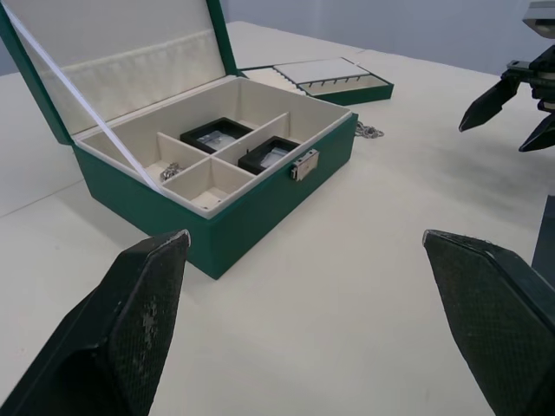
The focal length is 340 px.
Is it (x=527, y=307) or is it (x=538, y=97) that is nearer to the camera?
(x=527, y=307)

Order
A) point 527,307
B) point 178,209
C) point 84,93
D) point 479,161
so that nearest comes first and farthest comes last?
1. point 527,307
2. point 178,209
3. point 84,93
4. point 479,161

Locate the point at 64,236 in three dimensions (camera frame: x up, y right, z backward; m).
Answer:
(-0.024, -0.179, -0.284)

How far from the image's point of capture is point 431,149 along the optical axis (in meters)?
0.422

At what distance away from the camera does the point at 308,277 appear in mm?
273

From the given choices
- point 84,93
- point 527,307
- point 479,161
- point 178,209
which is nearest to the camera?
point 527,307

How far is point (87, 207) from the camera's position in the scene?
31.3 centimetres

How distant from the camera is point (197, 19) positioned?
1.264 feet

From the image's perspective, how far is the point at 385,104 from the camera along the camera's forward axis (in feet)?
1.734

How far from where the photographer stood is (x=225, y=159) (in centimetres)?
33.9

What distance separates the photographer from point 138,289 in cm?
6.5

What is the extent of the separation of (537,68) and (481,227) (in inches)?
6.27

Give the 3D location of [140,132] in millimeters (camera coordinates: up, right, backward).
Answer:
(76, -137, -341)

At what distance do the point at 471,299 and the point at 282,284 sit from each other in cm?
19.8

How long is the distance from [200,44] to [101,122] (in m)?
0.205

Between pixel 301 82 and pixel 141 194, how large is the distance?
356 millimetres

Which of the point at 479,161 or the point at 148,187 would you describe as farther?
the point at 479,161

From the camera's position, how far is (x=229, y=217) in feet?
0.765

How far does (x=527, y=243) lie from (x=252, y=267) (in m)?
0.242

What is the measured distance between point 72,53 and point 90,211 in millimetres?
139

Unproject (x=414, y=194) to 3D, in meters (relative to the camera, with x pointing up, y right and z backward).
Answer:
(0.014, 0.142, -0.355)

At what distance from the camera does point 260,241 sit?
0.298 meters
